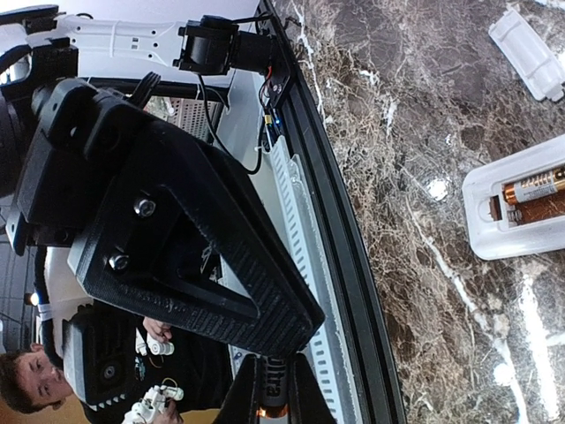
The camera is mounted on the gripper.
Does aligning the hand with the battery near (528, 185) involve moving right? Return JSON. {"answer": true}
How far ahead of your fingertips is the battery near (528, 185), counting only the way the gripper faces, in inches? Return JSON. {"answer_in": 1.5}
